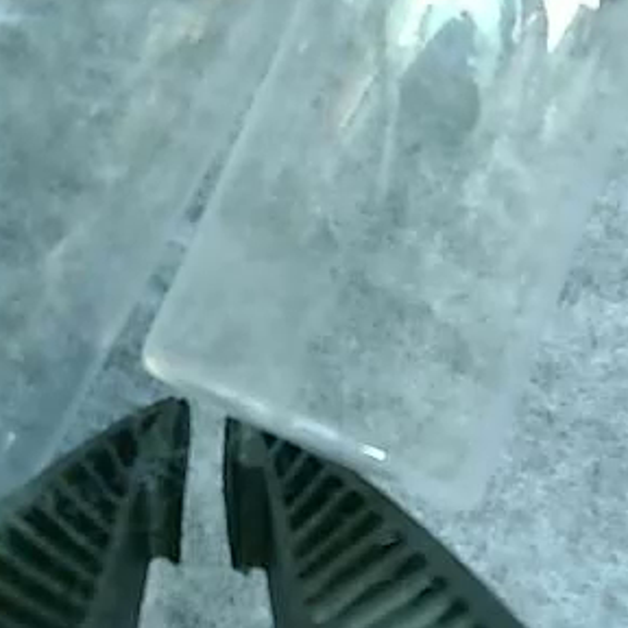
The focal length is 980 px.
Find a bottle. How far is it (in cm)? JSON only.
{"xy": [365, 291], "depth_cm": 13.5}
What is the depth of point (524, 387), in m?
0.14
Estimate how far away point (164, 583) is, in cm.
12.8
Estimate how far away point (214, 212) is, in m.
0.13
